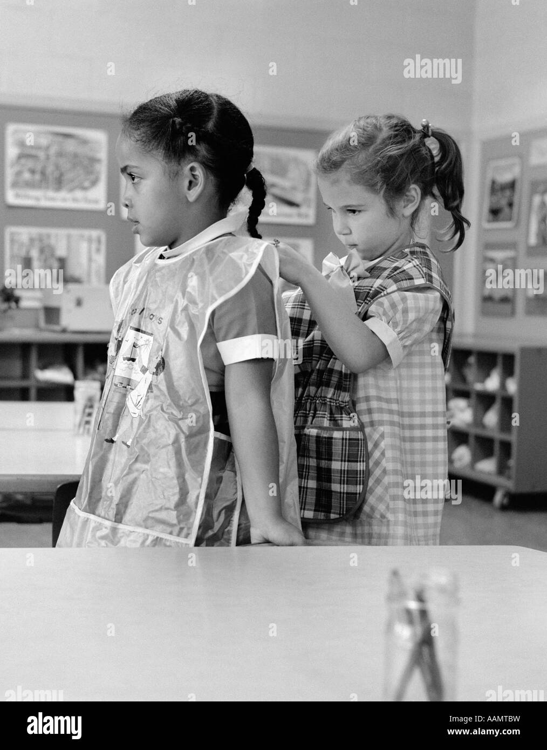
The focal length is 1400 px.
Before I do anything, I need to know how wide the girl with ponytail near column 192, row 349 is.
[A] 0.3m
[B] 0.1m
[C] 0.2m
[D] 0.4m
[A]
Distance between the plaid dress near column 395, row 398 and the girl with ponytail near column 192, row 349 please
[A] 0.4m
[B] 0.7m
[A]
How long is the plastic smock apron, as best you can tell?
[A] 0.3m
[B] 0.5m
[B]
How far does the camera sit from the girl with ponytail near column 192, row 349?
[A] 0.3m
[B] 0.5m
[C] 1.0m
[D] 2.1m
[D]
